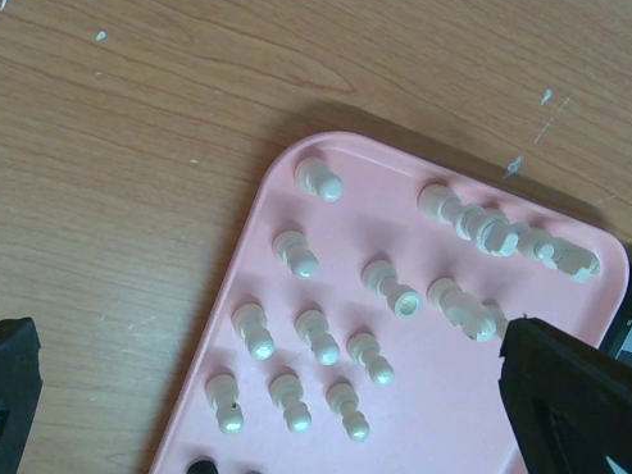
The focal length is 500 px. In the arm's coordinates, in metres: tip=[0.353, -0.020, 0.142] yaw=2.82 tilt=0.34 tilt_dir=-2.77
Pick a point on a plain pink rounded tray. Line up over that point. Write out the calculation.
Plain pink rounded tray: at (439, 419)
Going straight down, the gripper lands at: (192, 185)
Error right in the image ≈ 0.132 m
Error up in the image ≈ -0.145 m
Image right, in the arm's axes = (cos(yaw), sin(yaw)) = (cos(2.82), sin(2.82)) = (-0.949, 0.316)
Image up, in the arm's axes = (-sin(yaw), cos(yaw)) = (-0.316, -0.949)
Move = error right × image right + error up × image up = 0.132 × (-0.949, 0.316) + (-0.145) × (-0.316, -0.949) = (-0.079, 0.179) m
Target = tip + move = (0.353, -0.020) + (-0.079, 0.179) = (0.274, 0.159) m
Length of the move = √((-0.079)² + 0.179²) = 0.196 m
Already lined up (within 0.02 m)? 0.196 ≥ 0.02, so no
